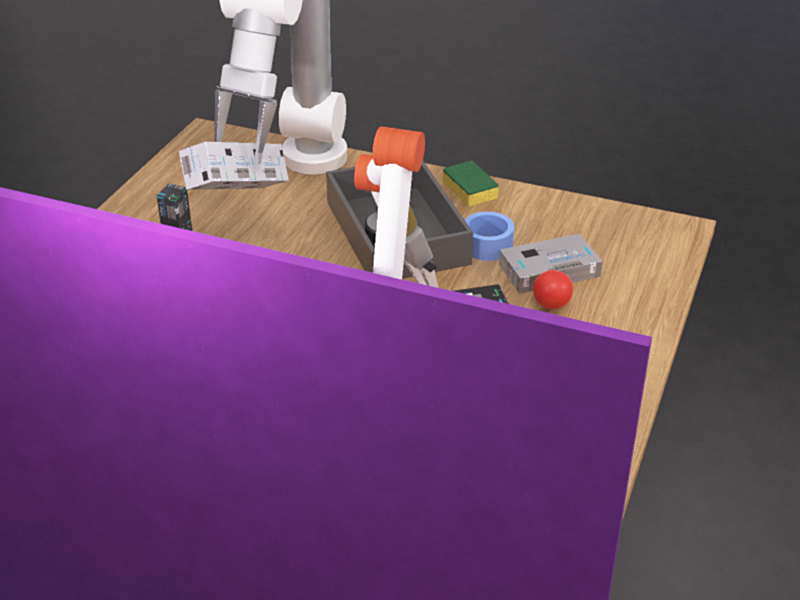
The camera's distance to the sponge at <470, 183> comes out to 244 cm.
Judging by eye, the box at <232, 166> is 206 cm from the camera.
Relative to the camera, the point at <442, 139> sits at a depth of 418 cm.
Measured from the camera, the closer of the point at <444, 195> and the point at <354, 142> is the point at <444, 195>.
Behind the point at <143, 487>, at a greater camera distance, sits the point at <301, 254>, by 31 cm.
Judging by eye, the point at <573, 252> is 224 cm from the camera.
The point at <542, 253> lies at a distance from the point at <301, 254> of about 46 cm.
The camera's distance to the point at <542, 253> comes out to 224 cm.
